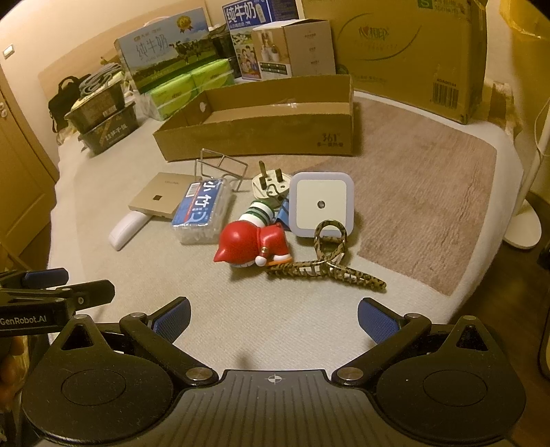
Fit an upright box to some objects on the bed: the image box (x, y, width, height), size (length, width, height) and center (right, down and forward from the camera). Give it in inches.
- red figurine toy: [214, 199, 79, 68]; [3.2, 2.4, 1.6]; [-0.4, 0.7, 9.9] in

